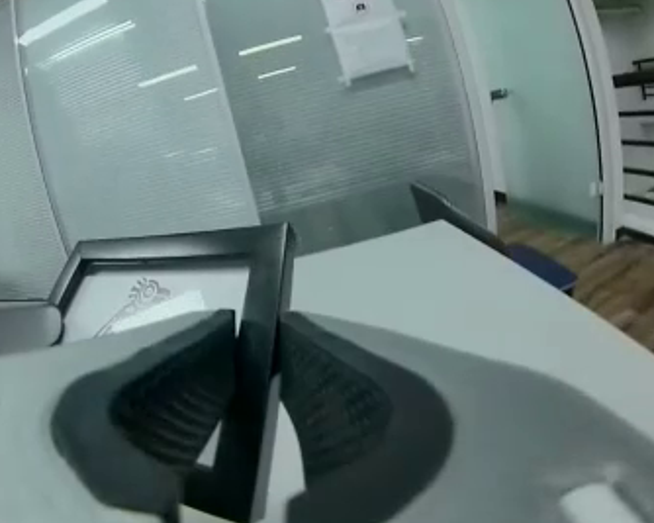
So which is further, point (504,85) or point (0,273)? point (504,85)
How far back from the lens is point (218,51) in m? 1.03
Depth ordering question: point (521,200) in front of point (486,169) relative to the camera? Answer yes or no. No
Is point (506,102) nearer to the camera than point (296,204), or the other way round? point (296,204)
